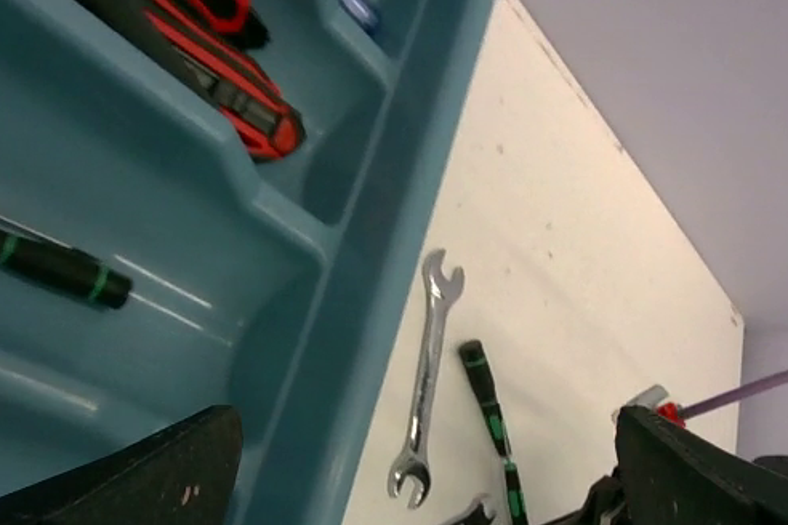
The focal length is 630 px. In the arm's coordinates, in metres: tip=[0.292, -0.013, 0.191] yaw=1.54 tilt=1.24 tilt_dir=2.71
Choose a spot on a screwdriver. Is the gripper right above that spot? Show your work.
Screwdriver: pixel (36, 258)
Going straight down, the gripper lands at: (108, 433)
Offset right in the image ≈ -0.039 m
Offset up in the image ≈ 0.069 m
Image right, in the arm's axes = (cos(yaw), sin(yaw)) = (cos(1.54), sin(1.54)) = (0.031, 1.000)
Image up, in the arm's axes = (-sin(yaw), cos(yaw)) = (-1.000, 0.031)
Move = offset right × image right + offset up × image up = -0.039 × (0.031, 1.000) + 0.069 × (-1.000, 0.031) = (-0.070, -0.037) m
New position = tip + move = (0.292, -0.013) + (-0.070, -0.037) = (0.222, -0.050) m
Distance to move = √((-0.070)² + (-0.037)²) = 0.079 m
Lined up (within 0.02 m)? 0.079 ≥ 0.02, so no
